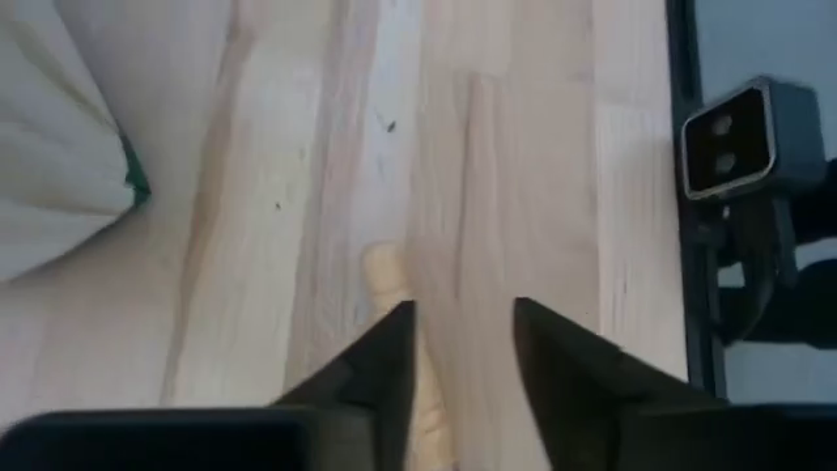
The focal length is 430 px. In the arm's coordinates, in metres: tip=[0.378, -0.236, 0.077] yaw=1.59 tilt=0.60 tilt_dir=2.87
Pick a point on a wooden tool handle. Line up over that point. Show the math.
Wooden tool handle: pixel (386, 272)
Going straight down, the gripper lands at: (412, 324)
Error right in the image ≈ -0.012 m
Error up in the image ≈ 0.022 m
Image right, in the arm's axes = (cos(yaw), sin(yaw)) = (cos(1.59), sin(1.59)) = (-0.019, 1.000)
Image up, in the arm's axes = (-sin(yaw), cos(yaw)) = (-1.000, -0.019)
Move = error right · image right + error up · image up = -0.012 · (-0.019, 1.000) + 0.022 · (-1.000, -0.019) = (-0.022, -0.012) m
New position = tip + move = (0.378, -0.236) + (-0.022, -0.012) = (0.356, -0.248) m
Distance to move = √((-0.022)² + (-0.012)²) = 0.025 m
Lined up already (within 0.02 m)? 0.025 ≥ 0.02, so no
